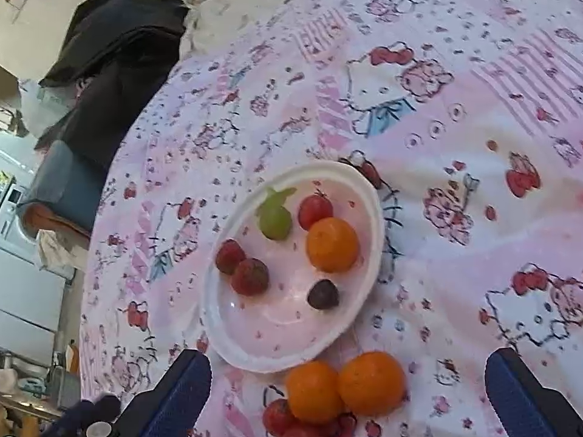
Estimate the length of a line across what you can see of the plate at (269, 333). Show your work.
Actual size: about 19.7 cm
Opposite edges: (233, 365), (352, 167)
Apparent size = sqrt((352 - 233)^2 + (365 - 167)^2) = 231 px
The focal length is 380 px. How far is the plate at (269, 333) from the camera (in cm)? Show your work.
Depth = focal length * actual size / apparent size = 380 * 19.7 / 231 = 32.4 cm
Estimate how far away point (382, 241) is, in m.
0.269
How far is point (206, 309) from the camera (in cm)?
34.3
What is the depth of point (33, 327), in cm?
184.9
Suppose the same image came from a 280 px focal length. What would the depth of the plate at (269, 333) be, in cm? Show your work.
Depth = focal length * actual size / apparent size = 280 * 19.7 / 231 = 23.9 cm
